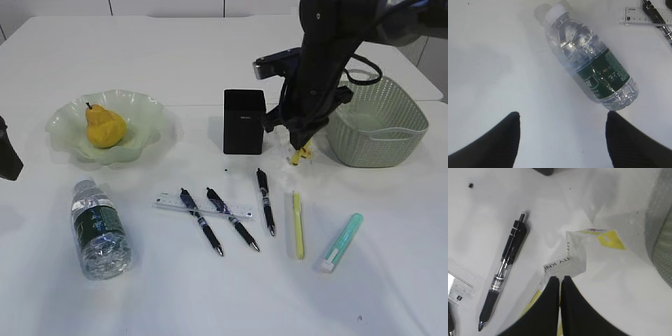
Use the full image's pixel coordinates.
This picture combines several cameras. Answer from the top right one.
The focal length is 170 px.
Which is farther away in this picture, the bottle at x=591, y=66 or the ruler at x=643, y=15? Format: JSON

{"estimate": "ruler"}

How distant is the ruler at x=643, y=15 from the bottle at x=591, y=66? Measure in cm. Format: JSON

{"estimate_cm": 14.5}

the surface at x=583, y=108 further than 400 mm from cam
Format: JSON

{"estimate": false}

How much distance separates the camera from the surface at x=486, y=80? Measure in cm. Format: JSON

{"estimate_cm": 27.8}

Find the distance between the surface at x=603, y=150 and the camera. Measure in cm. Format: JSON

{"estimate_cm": 30.1}

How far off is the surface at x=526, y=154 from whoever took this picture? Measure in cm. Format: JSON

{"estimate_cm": 28.7}

